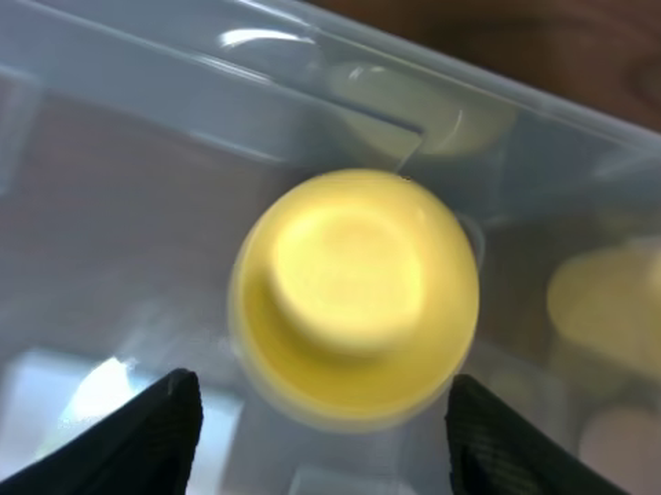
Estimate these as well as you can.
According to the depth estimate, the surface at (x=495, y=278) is 28.7 centimeters from the camera.
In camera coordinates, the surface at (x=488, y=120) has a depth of 16.6 centimeters.
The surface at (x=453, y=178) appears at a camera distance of 23.5 centimeters.
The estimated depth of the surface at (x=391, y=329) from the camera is 22.2 centimeters.
